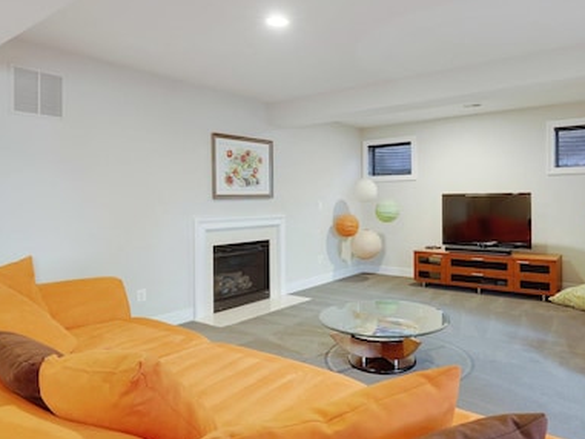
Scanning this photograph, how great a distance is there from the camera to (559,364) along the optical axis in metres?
2.81

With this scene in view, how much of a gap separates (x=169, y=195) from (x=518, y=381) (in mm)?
3434

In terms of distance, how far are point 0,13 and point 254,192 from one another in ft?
10.0

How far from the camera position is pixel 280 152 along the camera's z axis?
17.6 ft

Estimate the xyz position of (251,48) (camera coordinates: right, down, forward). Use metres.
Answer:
(-0.29, -1.35, 3.31)

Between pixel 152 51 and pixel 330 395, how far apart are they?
295 cm

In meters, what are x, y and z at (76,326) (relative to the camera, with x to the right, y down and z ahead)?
(-1.38, 0.69, 2.97)

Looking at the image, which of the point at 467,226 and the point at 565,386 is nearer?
the point at 565,386

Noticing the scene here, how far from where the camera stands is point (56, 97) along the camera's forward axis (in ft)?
11.6

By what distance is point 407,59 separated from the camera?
133 inches

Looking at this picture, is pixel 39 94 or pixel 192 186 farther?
pixel 192 186

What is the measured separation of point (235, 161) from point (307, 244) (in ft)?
5.45

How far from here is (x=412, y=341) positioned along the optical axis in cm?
295

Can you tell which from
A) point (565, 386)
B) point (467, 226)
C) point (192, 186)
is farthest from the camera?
point (467, 226)

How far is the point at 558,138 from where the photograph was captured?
488 cm

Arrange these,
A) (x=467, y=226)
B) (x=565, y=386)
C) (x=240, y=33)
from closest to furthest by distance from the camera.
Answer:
(x=565, y=386)
(x=240, y=33)
(x=467, y=226)

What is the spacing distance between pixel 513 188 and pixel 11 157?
5387 mm

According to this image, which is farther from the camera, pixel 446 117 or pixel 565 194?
pixel 446 117

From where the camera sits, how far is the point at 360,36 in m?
2.96

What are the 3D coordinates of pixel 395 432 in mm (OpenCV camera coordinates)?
(221, 443, 847)

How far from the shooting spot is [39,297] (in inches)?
113

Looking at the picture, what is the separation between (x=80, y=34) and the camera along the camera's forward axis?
3.17m

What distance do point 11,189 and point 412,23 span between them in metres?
3.11
